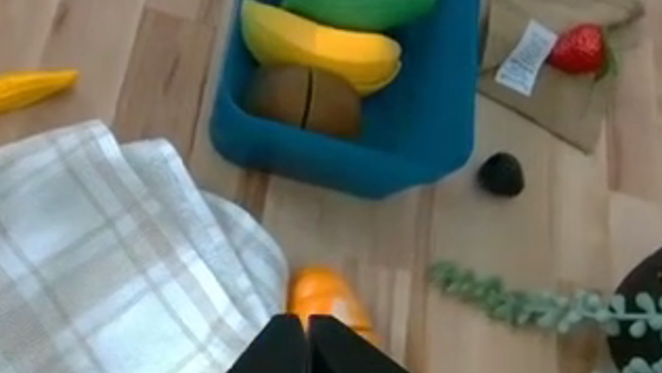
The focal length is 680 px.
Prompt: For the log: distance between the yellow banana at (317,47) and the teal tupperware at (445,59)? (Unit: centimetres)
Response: Somewhere around 7.0 centimetres.

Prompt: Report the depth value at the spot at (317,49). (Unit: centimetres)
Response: Maybe 36.5 centimetres.

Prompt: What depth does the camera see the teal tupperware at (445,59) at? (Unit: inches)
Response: Looks like 14.9 inches.

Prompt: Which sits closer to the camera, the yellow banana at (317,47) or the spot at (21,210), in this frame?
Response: Pretty sure it's the spot at (21,210).

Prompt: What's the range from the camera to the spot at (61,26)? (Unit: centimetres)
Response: The spot at (61,26) sits about 35.3 centimetres away.

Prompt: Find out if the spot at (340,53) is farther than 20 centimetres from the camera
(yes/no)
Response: Yes

